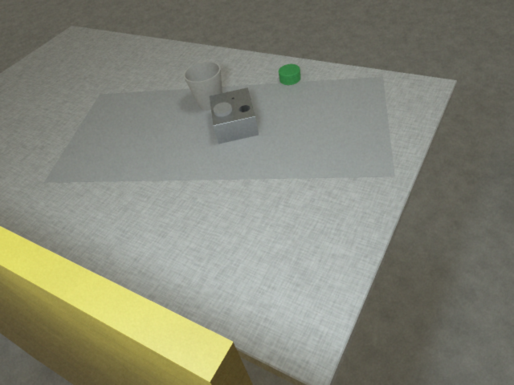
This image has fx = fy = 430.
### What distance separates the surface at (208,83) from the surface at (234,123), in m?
0.123

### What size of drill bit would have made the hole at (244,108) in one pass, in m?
0.023

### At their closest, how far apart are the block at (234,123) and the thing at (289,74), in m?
0.097

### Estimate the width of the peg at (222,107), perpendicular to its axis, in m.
0.037

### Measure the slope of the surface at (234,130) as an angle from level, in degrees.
90

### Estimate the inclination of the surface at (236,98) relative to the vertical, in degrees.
89

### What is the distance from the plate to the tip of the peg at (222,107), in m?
0.008

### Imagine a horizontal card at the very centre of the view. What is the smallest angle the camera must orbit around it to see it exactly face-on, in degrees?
44

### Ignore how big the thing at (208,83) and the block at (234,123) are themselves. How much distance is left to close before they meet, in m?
0.011

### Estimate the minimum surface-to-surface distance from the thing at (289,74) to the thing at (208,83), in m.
0.132

